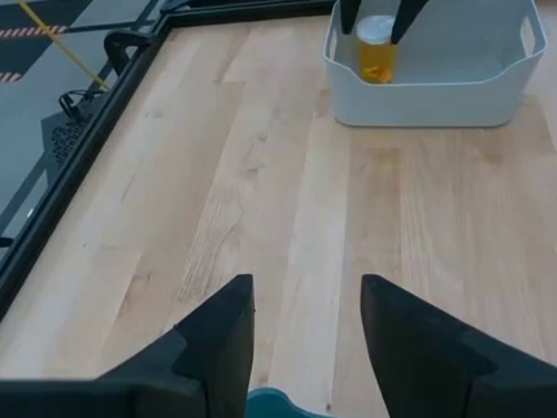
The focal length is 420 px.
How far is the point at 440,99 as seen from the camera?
0.41 metres

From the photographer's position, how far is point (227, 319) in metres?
0.08

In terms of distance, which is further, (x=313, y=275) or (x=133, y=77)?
(x=133, y=77)

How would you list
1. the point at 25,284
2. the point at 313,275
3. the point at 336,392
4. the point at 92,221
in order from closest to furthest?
the point at 336,392 → the point at 313,275 → the point at 25,284 → the point at 92,221

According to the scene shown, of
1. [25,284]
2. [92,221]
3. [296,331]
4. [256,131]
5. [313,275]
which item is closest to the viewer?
[296,331]

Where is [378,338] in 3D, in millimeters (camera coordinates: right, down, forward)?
(22, 28, 91)

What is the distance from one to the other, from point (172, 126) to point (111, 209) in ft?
0.44

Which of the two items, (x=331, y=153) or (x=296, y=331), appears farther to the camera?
(x=331, y=153)

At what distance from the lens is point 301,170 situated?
0.43 m

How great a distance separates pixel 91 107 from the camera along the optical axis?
1.09 meters

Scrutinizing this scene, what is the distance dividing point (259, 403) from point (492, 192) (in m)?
0.28

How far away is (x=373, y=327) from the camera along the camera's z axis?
0.308 ft

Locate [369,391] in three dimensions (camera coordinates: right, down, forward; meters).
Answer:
(0.062, 0.125, 0.286)

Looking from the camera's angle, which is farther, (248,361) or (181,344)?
(248,361)

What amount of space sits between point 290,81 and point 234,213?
0.21 m

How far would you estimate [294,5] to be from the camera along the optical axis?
0.62 meters

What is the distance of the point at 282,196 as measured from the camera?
16.16 inches

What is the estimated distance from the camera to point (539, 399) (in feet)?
0.15

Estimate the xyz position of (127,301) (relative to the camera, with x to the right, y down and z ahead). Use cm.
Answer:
(-13.2, 8.1, 36.1)

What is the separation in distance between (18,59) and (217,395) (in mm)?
3224

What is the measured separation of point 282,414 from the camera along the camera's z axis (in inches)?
9.09

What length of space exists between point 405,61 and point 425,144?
5.50 inches

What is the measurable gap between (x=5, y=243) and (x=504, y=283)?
4.581 feet
